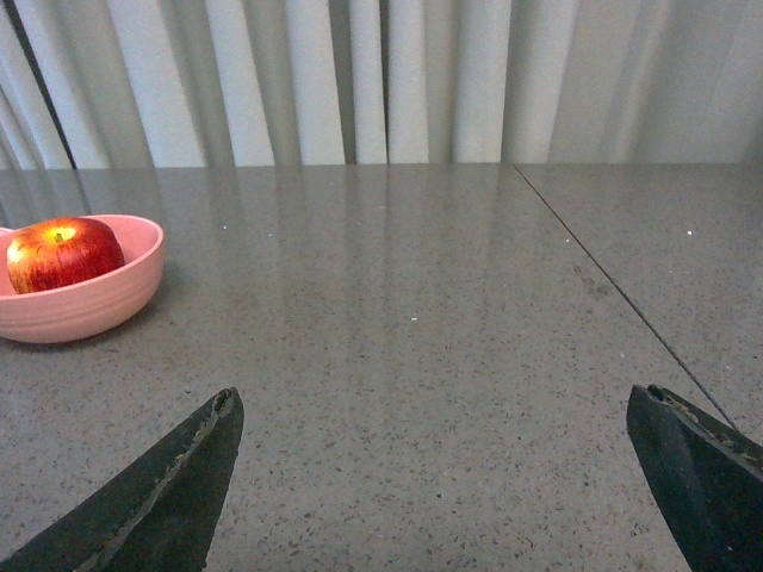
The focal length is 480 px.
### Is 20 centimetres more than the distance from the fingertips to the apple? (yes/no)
No

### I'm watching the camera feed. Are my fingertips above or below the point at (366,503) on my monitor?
Above

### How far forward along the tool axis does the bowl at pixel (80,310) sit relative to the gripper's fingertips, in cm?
16.8 centimetres

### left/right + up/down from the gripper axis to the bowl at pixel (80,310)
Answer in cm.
19.4 centimetres to the left / 8.5 centimetres down

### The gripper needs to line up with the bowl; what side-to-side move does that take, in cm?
19.4 centimetres to the left

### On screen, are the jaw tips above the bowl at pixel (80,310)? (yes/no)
No

